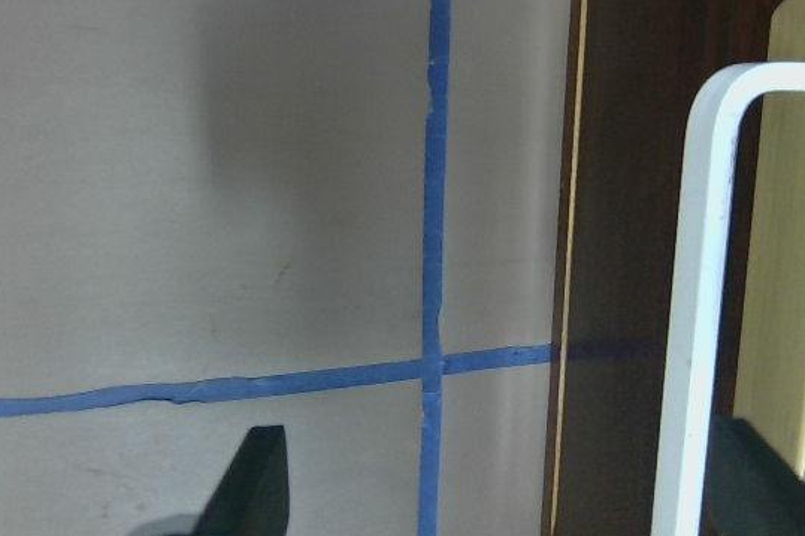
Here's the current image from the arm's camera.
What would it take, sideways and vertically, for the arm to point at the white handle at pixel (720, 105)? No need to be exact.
59 millimetres to the right; 77 millimetres up
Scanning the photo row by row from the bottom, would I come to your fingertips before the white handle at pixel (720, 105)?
Yes
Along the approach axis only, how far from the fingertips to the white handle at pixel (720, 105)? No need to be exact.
Approx. 26 millimetres
